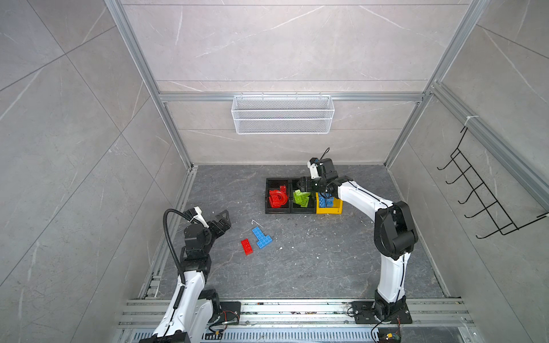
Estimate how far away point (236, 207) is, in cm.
104.7
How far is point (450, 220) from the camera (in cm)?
83.8
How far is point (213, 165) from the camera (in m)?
1.23
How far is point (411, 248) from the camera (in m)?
0.56
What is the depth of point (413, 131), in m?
1.06
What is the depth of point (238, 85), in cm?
91.3
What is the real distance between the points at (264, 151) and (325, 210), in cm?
48.9
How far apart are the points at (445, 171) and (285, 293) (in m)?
0.81
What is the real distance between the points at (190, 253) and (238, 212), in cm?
40.3
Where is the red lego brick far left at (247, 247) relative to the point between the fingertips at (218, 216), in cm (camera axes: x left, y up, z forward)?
-11.1, -14.2, 4.7
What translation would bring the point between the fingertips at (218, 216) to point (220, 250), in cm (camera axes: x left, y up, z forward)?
0.6, -15.8, 5.8
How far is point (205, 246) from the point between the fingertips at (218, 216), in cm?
17.9
